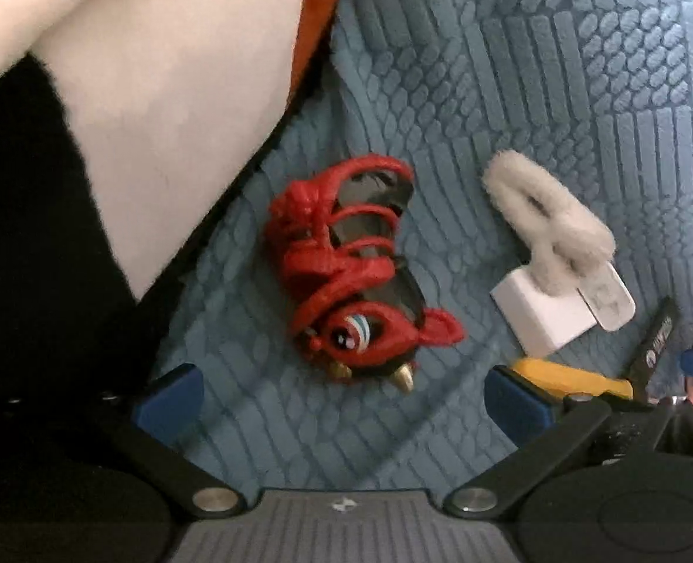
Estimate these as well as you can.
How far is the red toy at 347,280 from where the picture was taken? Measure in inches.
6.6 in
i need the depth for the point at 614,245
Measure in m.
0.246 m
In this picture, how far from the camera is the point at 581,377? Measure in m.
0.234 m
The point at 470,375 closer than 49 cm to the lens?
yes
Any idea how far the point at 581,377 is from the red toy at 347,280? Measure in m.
0.165 m
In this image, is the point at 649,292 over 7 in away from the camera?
yes
